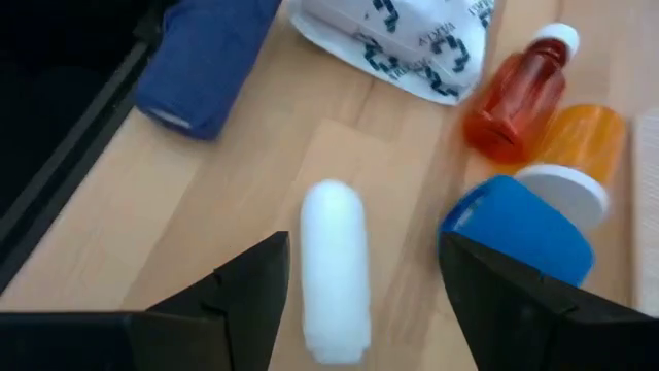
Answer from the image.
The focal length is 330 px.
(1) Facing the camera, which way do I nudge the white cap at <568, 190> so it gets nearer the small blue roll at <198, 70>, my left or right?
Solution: Right.
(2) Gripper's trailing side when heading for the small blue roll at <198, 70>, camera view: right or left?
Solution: Right.
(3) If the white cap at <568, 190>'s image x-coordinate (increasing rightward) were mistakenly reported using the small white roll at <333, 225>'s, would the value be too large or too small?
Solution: Too small.
